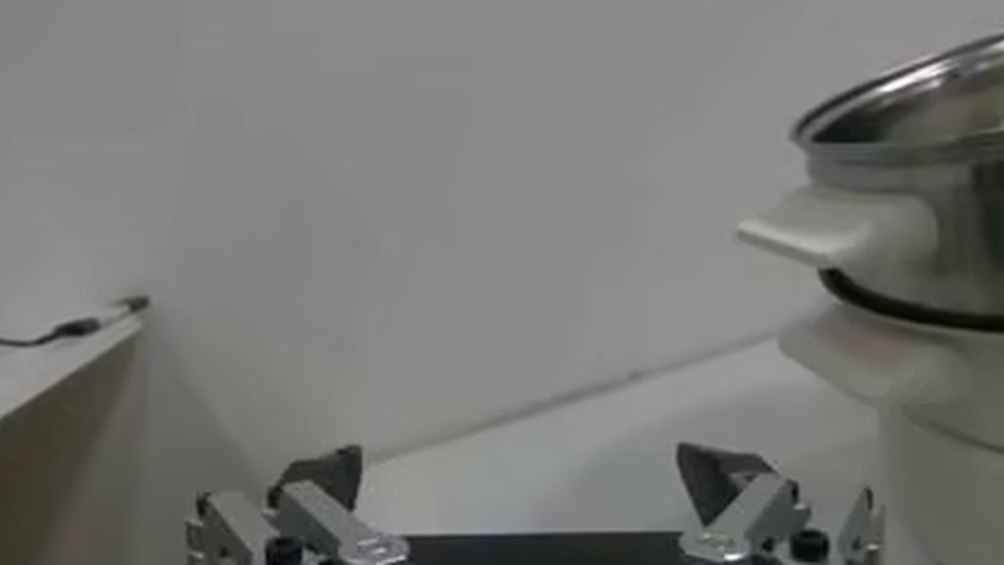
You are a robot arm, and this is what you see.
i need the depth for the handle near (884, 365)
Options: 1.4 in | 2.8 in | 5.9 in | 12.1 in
12.1 in
